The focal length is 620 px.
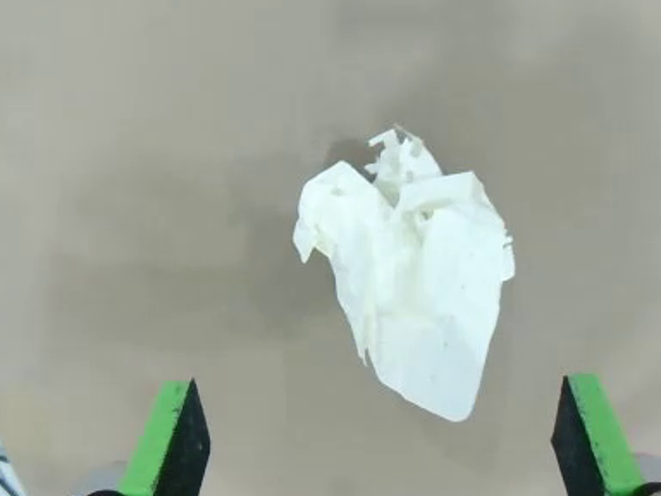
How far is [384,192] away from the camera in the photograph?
0.183 meters

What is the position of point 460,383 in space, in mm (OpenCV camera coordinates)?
(36, 38, 170)

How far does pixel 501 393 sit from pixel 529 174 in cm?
8.5

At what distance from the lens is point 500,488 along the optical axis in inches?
9.56

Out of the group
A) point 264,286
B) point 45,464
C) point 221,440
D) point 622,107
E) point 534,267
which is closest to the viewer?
point 622,107

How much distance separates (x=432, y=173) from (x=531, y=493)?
0.489 ft

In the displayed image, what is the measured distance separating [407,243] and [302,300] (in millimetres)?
69

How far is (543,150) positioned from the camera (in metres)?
0.199

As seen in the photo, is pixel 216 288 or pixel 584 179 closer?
pixel 584 179

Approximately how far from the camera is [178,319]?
0.800 ft

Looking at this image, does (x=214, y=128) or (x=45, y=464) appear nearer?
(x=214, y=128)

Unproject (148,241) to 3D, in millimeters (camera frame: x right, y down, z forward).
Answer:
(-70, -2, 236)

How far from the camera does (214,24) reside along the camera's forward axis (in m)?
0.206

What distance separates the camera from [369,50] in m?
0.199

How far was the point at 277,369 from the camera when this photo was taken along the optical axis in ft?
0.795

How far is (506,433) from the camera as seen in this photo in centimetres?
23.4

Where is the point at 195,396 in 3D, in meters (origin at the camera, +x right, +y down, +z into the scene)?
(-0.030, 0.033, 0.134)

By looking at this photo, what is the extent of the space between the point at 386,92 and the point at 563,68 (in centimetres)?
6.0

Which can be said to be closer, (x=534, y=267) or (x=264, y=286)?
(x=534, y=267)

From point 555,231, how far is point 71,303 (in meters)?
0.196

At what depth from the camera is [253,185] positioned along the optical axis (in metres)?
0.221

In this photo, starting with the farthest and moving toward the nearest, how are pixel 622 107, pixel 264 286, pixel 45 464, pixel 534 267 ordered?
pixel 45 464 > pixel 264 286 > pixel 534 267 > pixel 622 107
